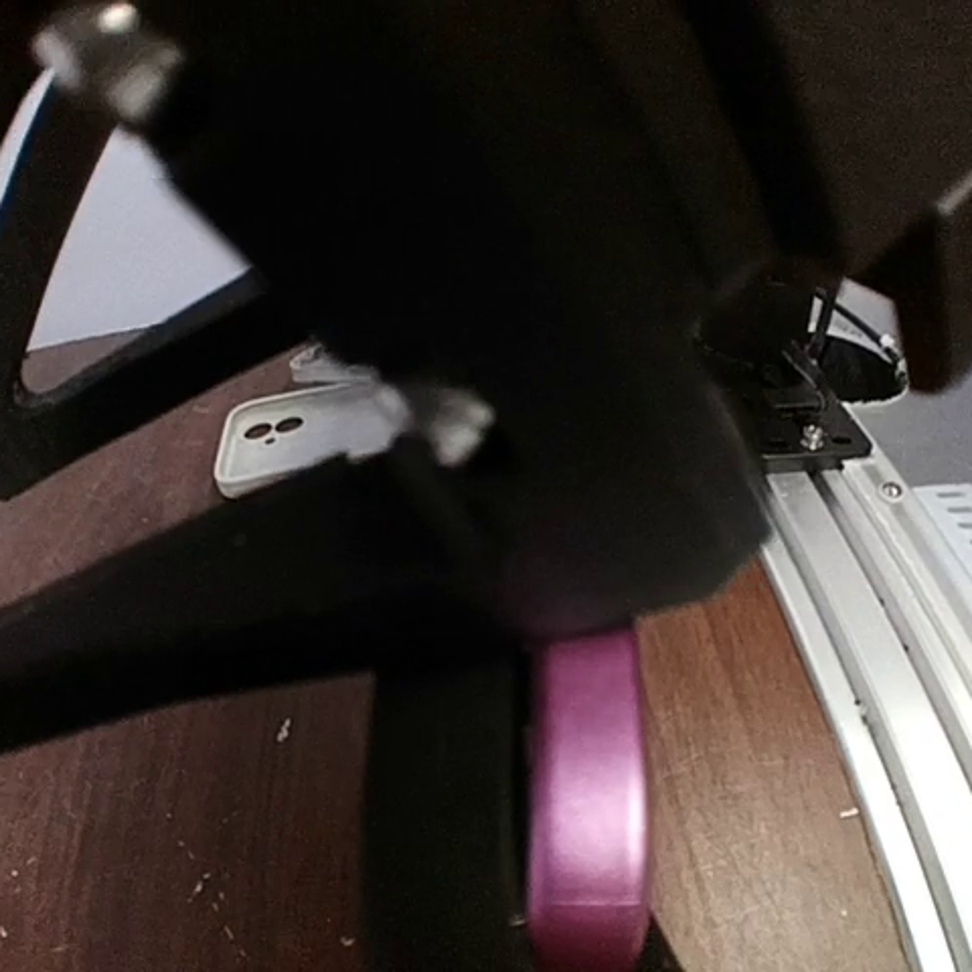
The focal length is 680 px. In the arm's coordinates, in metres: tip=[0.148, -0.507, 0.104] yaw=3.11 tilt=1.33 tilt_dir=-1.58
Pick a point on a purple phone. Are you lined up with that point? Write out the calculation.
Purple phone: at (588, 790)
Going straight down, the gripper lands: below the image
Offset right in the image ≈ 0.007 m
Offset up in the image ≈ -0.013 m, after correcting for the viewing angle (in raw pixels, the point is above the landing spot)
Image right, in the arm's axes = (cos(yaw), sin(yaw)) = (cos(3.11), sin(3.11)) = (-1.000, 0.032)
Image up, in the arm's axes = (-sin(yaw), cos(yaw)) = (-0.032, -1.000)
Move = offset right * image right + offset up * image up = 0.007 * (-1.000, 0.032) + (-0.013) * (-0.032, -1.000) = (-0.007, 0.013) m
Goal = tip + move = (0.148, -0.507) + (-0.007, 0.013) = (0.141, -0.494) m
Distance to move = sqrt((-0.007)^2 + 0.013^2) = 0.015 m
Lined up (within 0.02 m)? 0.015 < 0.02, so yes
